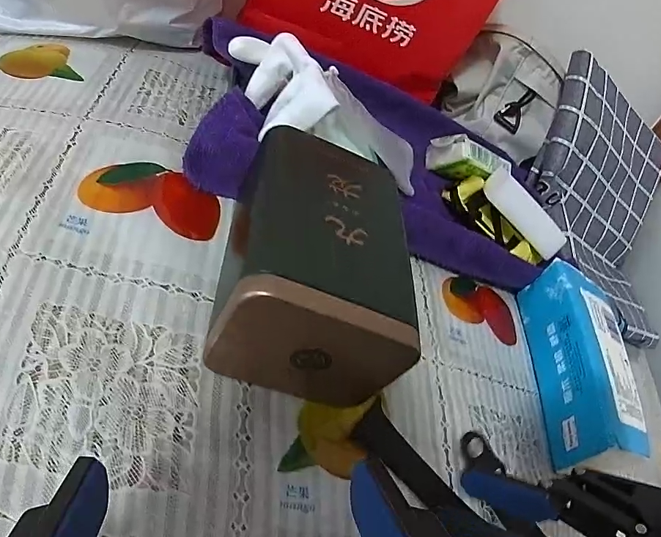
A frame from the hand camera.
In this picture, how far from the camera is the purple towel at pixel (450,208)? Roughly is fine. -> 386 mm
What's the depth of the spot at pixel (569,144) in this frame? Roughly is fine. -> 448 mm
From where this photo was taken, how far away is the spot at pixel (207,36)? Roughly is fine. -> 358 mm
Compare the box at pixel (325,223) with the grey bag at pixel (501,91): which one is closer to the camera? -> the box
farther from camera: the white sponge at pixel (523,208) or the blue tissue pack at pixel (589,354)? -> the white sponge
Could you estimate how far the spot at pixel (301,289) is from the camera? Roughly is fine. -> 163 mm
